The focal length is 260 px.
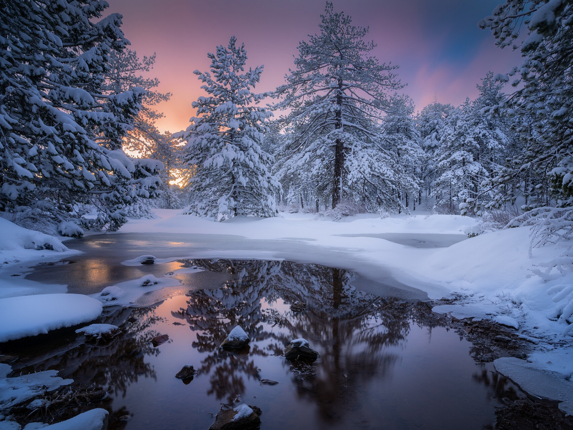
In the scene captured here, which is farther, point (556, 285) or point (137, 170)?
point (137, 170)

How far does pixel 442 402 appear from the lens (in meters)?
2.21

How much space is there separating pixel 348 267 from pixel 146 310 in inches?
185

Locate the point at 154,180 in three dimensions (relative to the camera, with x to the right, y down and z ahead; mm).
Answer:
(-5437, -1479, 11645)

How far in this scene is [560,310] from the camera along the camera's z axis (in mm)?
3226

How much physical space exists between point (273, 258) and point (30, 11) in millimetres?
10499

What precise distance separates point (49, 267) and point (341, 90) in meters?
16.6

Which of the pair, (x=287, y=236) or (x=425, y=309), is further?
(x=287, y=236)

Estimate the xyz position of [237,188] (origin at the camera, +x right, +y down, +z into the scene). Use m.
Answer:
(-3.07, -1.75, 17.54)

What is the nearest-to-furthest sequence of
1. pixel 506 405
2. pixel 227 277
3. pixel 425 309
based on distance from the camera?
pixel 506 405
pixel 425 309
pixel 227 277

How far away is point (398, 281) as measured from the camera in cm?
576

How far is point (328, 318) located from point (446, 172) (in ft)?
83.5

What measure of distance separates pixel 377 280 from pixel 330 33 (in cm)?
1536

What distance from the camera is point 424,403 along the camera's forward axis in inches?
87.2

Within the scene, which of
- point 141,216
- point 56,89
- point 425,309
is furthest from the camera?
point 141,216

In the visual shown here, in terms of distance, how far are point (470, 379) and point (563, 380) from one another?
2.67ft

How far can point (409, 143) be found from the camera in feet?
81.8

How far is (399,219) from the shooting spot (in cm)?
1658

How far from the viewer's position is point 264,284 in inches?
231

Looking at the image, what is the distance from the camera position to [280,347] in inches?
131

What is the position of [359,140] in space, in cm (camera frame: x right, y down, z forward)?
(473, -480, 1658)

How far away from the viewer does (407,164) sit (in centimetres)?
2373

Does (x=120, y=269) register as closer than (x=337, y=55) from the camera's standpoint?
Yes
